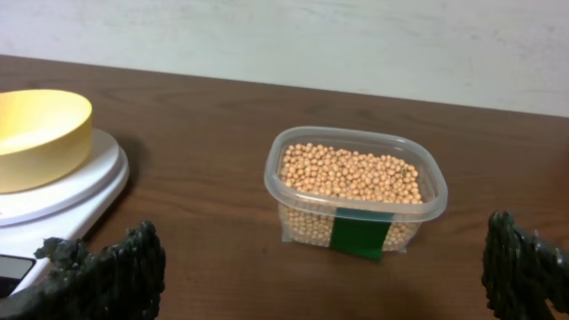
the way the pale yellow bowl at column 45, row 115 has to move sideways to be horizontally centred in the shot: right.
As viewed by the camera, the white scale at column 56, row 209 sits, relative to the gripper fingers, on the left.
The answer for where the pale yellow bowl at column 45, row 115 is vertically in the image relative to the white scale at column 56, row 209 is up.
